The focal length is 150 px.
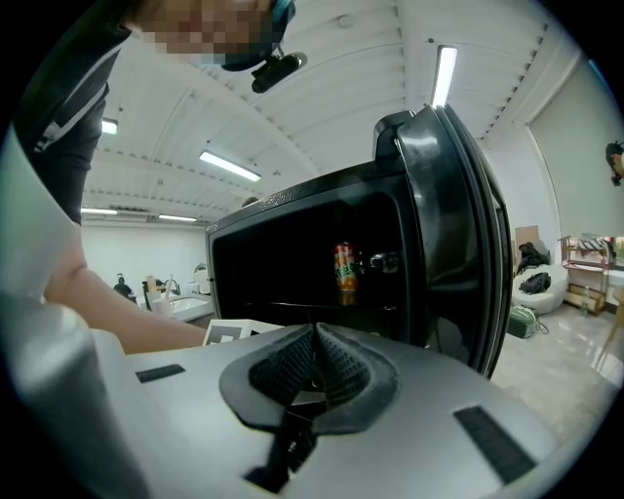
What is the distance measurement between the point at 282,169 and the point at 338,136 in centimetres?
143.5

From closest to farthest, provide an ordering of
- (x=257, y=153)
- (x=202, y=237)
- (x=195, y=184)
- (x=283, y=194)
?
(x=283, y=194), (x=257, y=153), (x=195, y=184), (x=202, y=237)

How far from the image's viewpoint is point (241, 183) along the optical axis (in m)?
3.37

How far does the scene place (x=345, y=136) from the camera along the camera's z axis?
2.26m

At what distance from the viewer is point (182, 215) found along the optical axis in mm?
3928

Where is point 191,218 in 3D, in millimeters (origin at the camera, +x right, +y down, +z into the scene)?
(-4210, -1067, 4125)

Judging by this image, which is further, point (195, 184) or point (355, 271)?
point (195, 184)

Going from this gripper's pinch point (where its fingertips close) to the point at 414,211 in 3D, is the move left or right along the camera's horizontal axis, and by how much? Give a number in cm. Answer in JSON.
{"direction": "right", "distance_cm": 10.1}

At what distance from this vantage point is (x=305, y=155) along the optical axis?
2.69 metres

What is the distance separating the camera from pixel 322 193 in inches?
6.32

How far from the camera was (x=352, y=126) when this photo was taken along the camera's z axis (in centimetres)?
200.1

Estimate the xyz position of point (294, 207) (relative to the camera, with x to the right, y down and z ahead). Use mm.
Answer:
(-25, -53, 177)

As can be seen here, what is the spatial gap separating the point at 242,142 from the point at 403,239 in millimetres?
2972

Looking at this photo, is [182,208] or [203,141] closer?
[203,141]

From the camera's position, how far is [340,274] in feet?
1.09

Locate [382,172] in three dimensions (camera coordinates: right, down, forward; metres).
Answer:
(0.068, -0.079, 0.131)

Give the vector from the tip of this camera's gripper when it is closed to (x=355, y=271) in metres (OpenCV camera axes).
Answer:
(0.097, -0.005, 0.214)

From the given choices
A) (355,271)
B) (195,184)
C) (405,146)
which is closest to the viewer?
(405,146)

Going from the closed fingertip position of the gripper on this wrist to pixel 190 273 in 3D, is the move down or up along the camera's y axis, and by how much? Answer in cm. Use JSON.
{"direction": "down", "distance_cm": 79.1}

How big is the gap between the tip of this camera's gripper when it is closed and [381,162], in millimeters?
163

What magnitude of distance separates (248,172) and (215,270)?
2800 mm

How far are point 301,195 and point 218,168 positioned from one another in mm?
3518

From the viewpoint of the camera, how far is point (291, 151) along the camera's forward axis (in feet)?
7.67

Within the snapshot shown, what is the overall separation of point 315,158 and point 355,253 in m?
3.19

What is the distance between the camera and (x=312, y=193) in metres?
0.17

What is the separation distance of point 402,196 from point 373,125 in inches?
114.63
